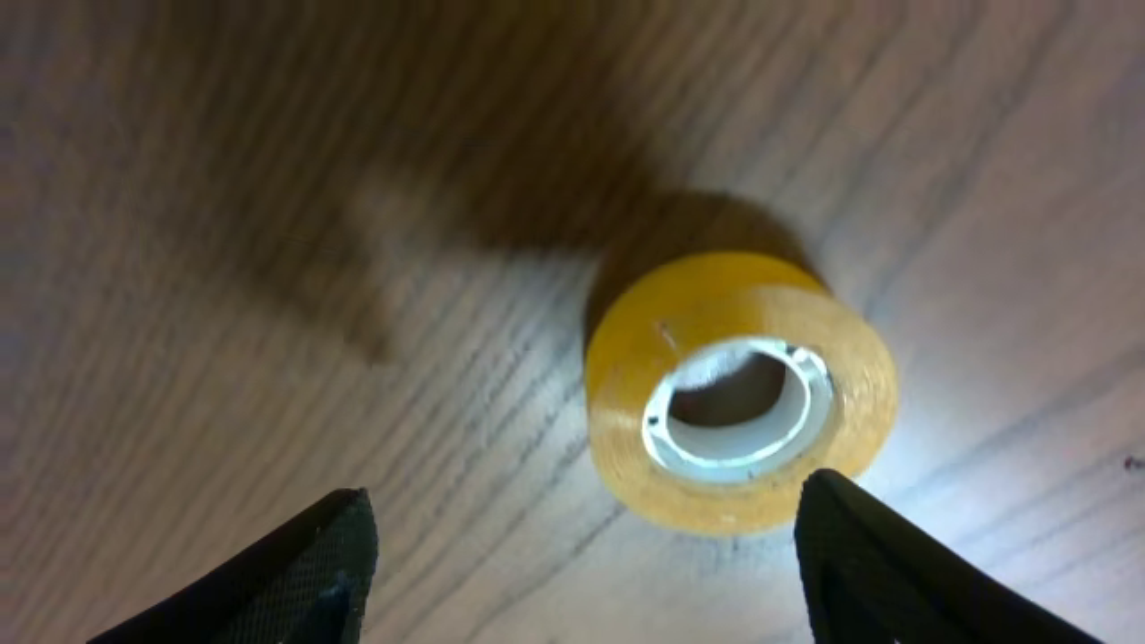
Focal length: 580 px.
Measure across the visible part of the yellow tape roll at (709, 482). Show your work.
Physical span ~ 5.2 cm
Edges: (601, 473), (849, 310)
Apparent span = sqrt((849 - 601)**2 + (473 - 310)**2) = 297 px
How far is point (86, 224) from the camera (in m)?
0.106
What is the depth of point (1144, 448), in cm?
13.2
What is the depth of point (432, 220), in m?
0.107
